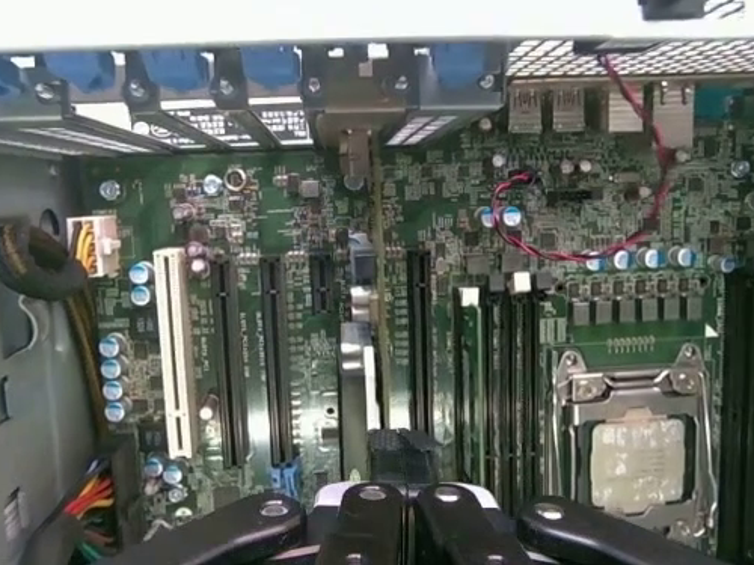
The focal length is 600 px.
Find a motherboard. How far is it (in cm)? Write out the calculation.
Pixel: (276, 280)
Edges: (96, 309), (724, 318)
Span in the image = sqrt((724 - 96)^2 + (318 - 309)^2) = 628 px
True span ≈ 27.4 cm
Distance = focal length * true span / span in the image = 600 * 27.4 / 628 = 26.2 cm
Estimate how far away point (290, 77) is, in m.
0.132
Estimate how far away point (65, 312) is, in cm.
23.7
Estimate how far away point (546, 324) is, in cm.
26.0
